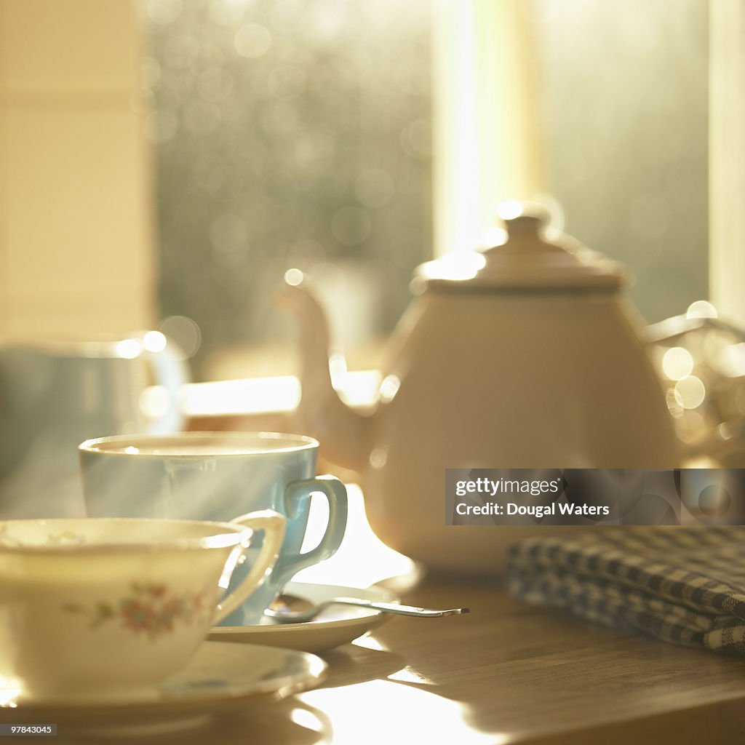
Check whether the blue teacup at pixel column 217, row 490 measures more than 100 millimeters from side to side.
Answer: no
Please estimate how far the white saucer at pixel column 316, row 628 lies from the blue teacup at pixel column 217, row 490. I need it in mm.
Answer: approx. 70 millimeters
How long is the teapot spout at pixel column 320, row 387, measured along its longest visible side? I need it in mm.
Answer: approx. 99 millimeters
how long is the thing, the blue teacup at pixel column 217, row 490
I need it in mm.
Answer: approx. 111 millimeters
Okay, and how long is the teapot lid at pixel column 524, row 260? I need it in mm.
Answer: approx. 103 millimeters
